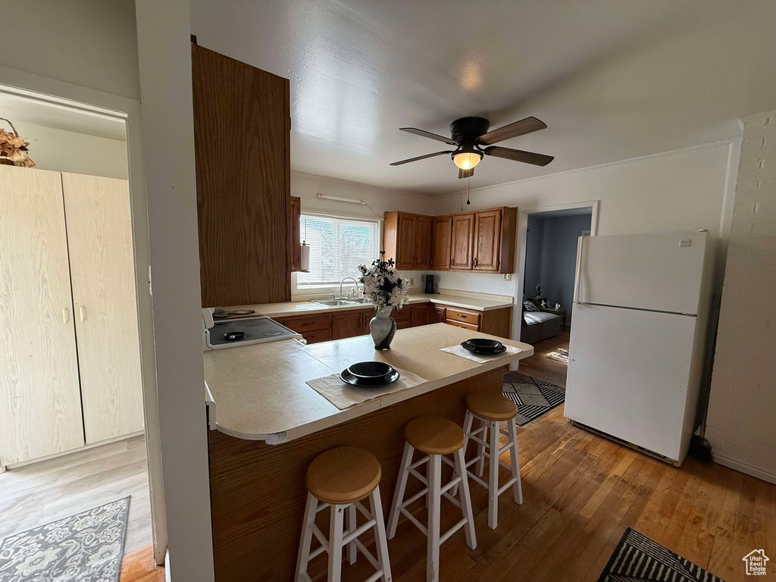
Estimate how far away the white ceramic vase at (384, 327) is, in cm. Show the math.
Endpoints: (379, 309), (387, 349)
True span ≈ 25.2 cm
Apparent span = sqrt((387 - 379)^2 + (349 - 309)^2) = 41 px
Focal length ≈ 290 px
Distance = focal length * true span / apparent span = 290 * 25.2 / 41 = 178.2 cm
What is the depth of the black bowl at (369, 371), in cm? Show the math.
Endpoints: (347, 369), (392, 369)
True span ≈ 21.5 cm
Apparent span = 392 - 347 = 45 px
Distance = focal length * true span / apparent span = 290 * 21.5 / 45 = 138.6 cm
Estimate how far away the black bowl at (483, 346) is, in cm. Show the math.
Endpoints: (461, 344), (505, 348)
True span ≈ 27.1 cm
Apparent span = sqrt((505 - 461)^2 + (348 - 344)^2) = 44 px
Distance = focal length * true span / apparent span = 290 * 27.1 / 44 = 178.6 cm
